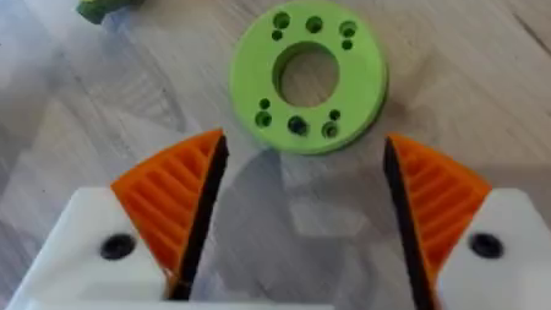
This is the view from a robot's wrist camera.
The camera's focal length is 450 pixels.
1. How far does the green disc at (310, 76) sit from the spot at pixel (9, 297) in cm? Answer "null" if you can't see it.
24.2
2. Depth to the spot at pixel (96, 129), please. Measure in cm.
29.5
